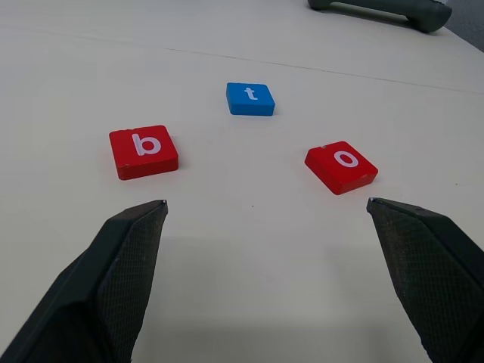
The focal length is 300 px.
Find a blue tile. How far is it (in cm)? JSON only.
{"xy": [251, 100], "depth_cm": 21.6}
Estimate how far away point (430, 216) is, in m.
0.077
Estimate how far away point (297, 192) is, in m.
0.170
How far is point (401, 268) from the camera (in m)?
0.083
